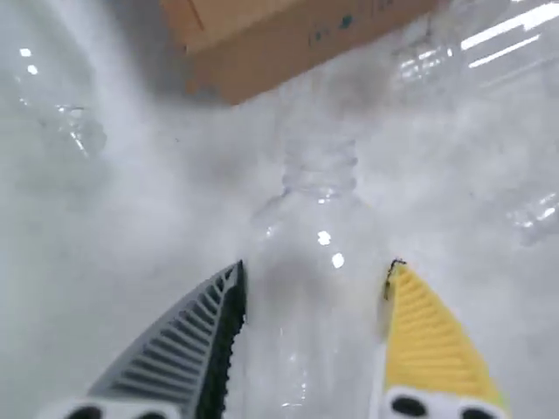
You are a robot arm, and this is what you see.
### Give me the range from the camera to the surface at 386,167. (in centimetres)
Approximately 15.4 cm

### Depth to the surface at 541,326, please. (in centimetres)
Approximately 14.6 cm

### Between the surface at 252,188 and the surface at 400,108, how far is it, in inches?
Approximately 2.6 in

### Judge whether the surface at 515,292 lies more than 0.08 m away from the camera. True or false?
True

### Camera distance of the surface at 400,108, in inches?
Approximately 6.0 in

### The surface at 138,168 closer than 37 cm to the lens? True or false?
True

